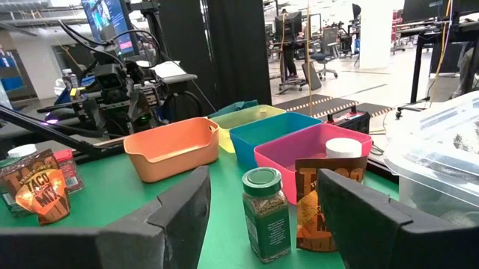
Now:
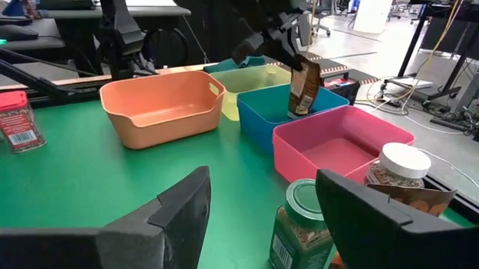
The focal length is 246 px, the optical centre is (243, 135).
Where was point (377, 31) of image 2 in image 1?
[383, 65]
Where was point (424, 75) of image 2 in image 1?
[436, 96]
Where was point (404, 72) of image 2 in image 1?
[416, 97]
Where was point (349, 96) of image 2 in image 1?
[362, 127]
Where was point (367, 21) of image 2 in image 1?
[371, 58]
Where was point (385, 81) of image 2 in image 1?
[399, 108]
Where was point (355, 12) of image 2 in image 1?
[358, 52]
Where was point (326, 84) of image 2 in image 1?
[335, 120]
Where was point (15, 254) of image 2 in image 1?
on the gripper
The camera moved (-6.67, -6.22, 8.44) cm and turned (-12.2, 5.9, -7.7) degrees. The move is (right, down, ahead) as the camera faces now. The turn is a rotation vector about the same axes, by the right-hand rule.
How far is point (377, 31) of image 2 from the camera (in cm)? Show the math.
In image 1: (383, 65)
Lens distortion: small
With the camera's turn undone = (383, 65) rotated by (12.2, -5.9, 7.7) degrees = (372, 29)
Shift in x = 372 - 377 = -5 px, too small to triangulate
Estimated depth ≈ 540.6 cm
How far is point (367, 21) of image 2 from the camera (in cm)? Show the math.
In image 1: (371, 58)
Lens distortion: small
With the camera's turn undone = (371, 58) rotated by (12.2, -5.9, 7.7) degrees = (362, 19)
Shift in x = 362 - 367 = -5 px, too small to triangulate
Estimated depth ≈ 540.4 cm
